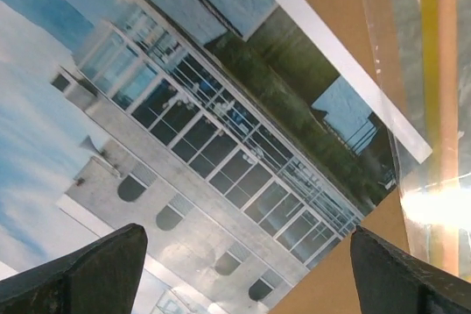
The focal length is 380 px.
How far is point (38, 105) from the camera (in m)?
0.248
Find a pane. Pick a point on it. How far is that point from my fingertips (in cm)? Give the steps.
Where the fingertips would meet: pixel (246, 231), depth ≈ 14.9 cm
Pane: pixel (201, 132), depth ≈ 26.9 cm
Ahead = object depth − fingertip depth = 26.9 − 14.9 = 12.0 cm
Right of the fingertips ≈ -3.6 cm
Down from the fingertips ≈ -5.7 cm
Distance = √(ahead² + right² + down²) = √(12.0² + (-3.6)² + (-5.7)²) = 13.8 cm
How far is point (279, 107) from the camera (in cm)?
27.3
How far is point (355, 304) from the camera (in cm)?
33.9
